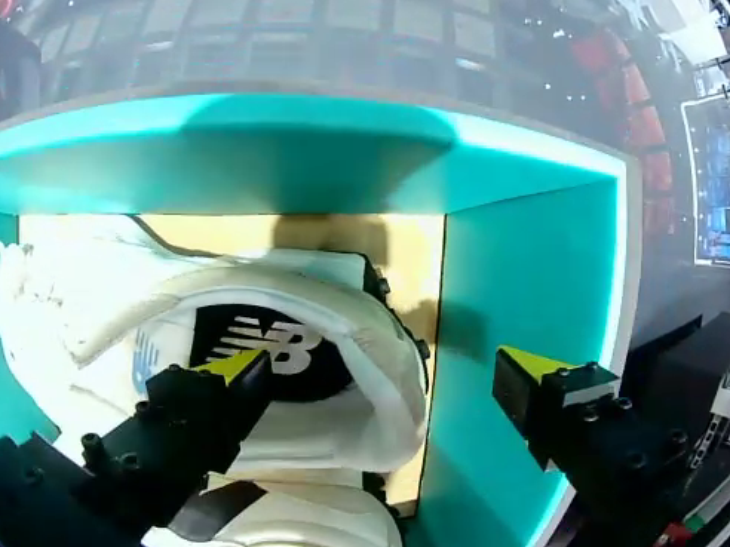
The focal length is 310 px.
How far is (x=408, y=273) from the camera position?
20.2cm

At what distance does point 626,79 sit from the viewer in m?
0.243

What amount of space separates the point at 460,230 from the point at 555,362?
0.111 m

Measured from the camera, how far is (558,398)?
6.4 centimetres

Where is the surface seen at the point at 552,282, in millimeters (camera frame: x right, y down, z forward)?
(71, 5, 105)

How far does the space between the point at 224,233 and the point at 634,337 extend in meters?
0.452

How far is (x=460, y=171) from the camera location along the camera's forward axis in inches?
3.39

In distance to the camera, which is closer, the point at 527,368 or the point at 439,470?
the point at 527,368

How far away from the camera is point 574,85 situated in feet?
0.739

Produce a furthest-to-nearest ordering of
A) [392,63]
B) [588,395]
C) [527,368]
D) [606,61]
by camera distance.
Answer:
1. [606,61]
2. [392,63]
3. [527,368]
4. [588,395]

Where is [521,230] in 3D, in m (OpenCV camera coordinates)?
(0.067, -0.017, 0.123)

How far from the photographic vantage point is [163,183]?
93 mm

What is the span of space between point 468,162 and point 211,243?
160 mm

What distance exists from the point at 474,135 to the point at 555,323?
8.1 centimetres

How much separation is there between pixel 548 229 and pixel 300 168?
92mm

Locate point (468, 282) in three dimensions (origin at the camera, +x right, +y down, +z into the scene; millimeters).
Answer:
(59, 6, 173)

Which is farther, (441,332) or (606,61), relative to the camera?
(606,61)

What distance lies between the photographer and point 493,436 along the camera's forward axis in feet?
0.460

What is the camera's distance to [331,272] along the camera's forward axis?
17.8cm

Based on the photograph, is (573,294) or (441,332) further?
(441,332)

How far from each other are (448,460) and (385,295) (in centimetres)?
12.8

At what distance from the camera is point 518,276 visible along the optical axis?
0.413ft

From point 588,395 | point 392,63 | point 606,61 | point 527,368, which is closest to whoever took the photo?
point 588,395
